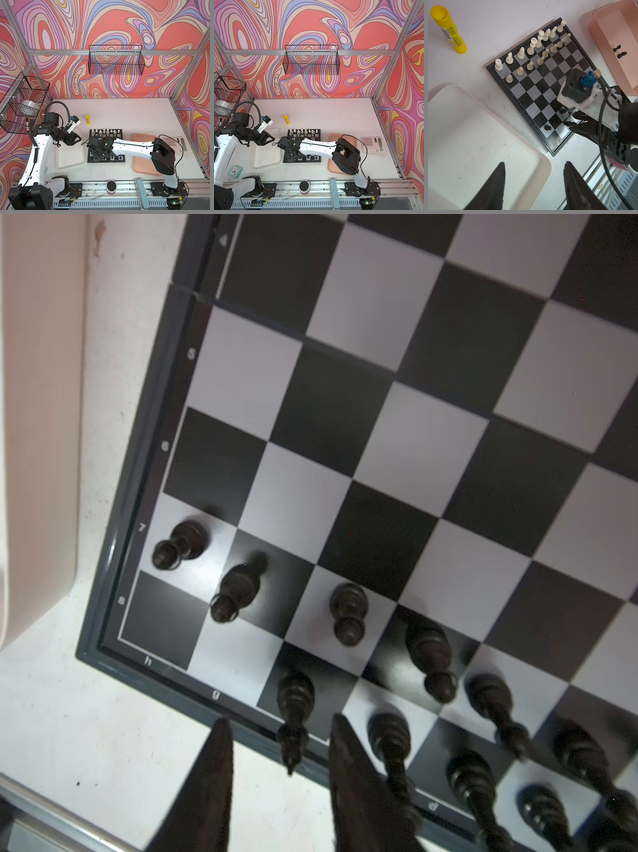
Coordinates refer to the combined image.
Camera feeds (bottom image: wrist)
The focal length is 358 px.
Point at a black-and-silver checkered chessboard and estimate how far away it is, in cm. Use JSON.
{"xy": [447, 435], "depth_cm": 10.0}
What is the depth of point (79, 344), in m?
0.130
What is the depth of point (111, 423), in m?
0.137
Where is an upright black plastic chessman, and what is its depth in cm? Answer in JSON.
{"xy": [295, 694], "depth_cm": 11.8}
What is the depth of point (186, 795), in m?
0.068
